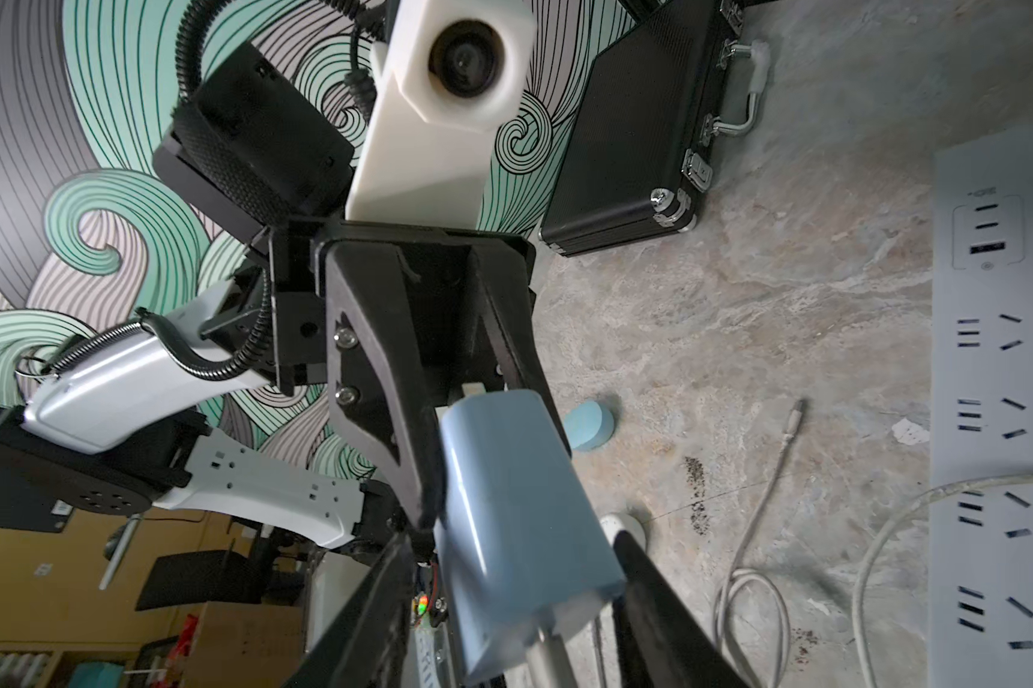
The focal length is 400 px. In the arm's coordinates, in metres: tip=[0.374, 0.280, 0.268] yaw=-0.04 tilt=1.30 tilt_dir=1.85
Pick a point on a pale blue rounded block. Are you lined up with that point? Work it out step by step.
Pale blue rounded block: pixel (514, 505)
Spot straight below the gripper: (504, 554)
Error right in the image ≈ 0.019 m
Error up in the image ≈ 0.003 m
Image right, in the arm's axes = (cos(yaw), sin(yaw)) = (cos(-0.04), sin(-0.04)) = (0.999, -0.040)
Image up, in the arm's axes = (-sin(yaw), cos(yaw)) = (0.040, 0.999)
Move = error right × image right + error up × image up = 0.019 × (0.999, -0.040) + 0.003 × (0.040, 0.999) = (0.019, 0.002) m
Target = tip + move = (0.374, 0.280) + (0.019, 0.002) = (0.393, 0.282) m
Distance to move = √(0.019² + 0.002²) = 0.019 m
Lined up (within 0.02 m)? 0.019 < 0.02, so yes
